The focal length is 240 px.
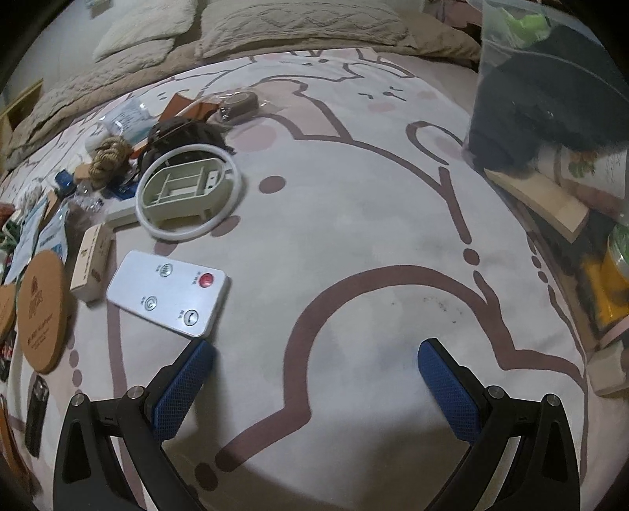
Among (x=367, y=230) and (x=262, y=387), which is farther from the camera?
(x=367, y=230)

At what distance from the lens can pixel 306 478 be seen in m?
0.075

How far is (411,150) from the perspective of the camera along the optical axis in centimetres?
19.9

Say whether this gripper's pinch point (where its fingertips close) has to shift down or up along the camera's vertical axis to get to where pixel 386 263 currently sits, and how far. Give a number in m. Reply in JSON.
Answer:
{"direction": "up", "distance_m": 0.040}

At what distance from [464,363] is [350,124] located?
237mm

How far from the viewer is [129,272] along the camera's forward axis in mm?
125

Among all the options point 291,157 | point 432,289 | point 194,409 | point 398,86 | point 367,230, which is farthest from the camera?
point 398,86

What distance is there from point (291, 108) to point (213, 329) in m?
0.257

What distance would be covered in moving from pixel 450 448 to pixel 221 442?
107 mm

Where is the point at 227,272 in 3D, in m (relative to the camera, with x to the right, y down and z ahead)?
(-0.049, 0.001, 0.128)

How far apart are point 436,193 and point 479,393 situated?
0.500ft

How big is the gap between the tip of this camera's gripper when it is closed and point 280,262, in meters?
0.046

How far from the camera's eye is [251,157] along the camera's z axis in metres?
0.187

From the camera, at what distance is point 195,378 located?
85 millimetres

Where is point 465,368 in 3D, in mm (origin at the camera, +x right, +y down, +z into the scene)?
(58, 38, 77)

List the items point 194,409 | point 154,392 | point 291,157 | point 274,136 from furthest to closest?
point 274,136, point 291,157, point 194,409, point 154,392

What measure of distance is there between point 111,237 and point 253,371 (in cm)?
15.8

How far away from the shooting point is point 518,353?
0.101 m

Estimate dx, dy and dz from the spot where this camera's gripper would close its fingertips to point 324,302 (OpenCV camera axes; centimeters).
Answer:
(0.3, -2.1, -0.9)

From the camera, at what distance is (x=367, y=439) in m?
0.085

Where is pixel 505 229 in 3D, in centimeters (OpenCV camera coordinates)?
(15.6, -3.4, 15.4)

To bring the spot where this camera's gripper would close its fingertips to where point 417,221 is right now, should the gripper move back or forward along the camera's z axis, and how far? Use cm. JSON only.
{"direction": "forward", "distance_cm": 2.1}

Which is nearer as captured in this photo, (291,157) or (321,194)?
(321,194)

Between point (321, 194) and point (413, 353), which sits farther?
point (321, 194)

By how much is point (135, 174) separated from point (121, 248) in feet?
0.286

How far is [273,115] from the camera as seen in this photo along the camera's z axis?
23.1 cm

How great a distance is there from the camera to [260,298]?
0.395 feet
